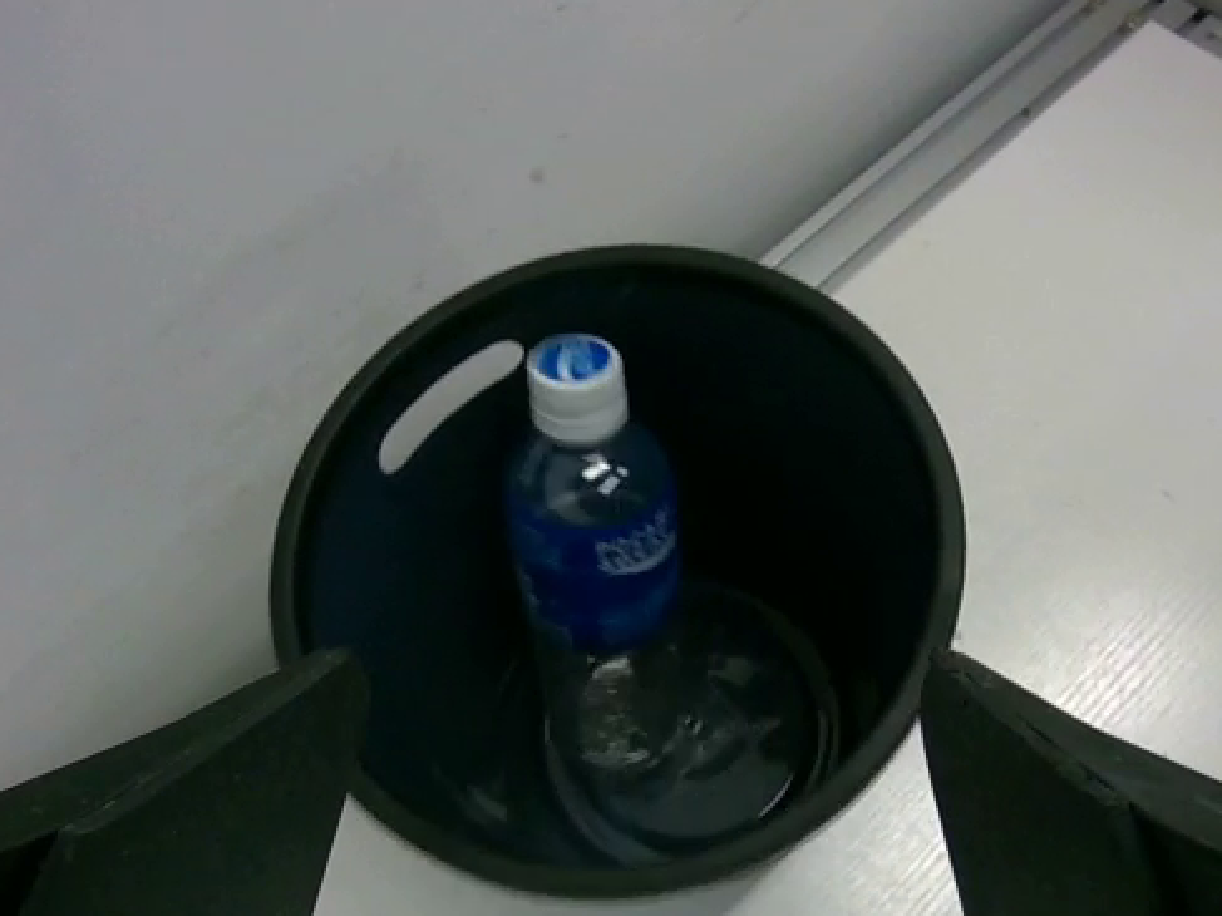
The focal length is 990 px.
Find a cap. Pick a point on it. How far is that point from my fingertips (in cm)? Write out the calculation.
Where the fingertips would meet: at (632, 673), depth ≈ 14.9 cm
Cap: at (575, 372), depth ≈ 30.8 cm
Ahead = object depth - fingertip depth = 30.8 - 14.9 = 15.9 cm
Right of the fingertips ≈ -2.5 cm
Down from the fingertips ≈ -7.4 cm
Straight-line distance = √(ahead² + right² + down²) = √(15.9² + (-2.5)² + (-7.4)²) = 17.7 cm
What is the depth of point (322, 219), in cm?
39.8
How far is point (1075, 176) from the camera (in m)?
0.600
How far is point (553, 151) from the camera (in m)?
0.459
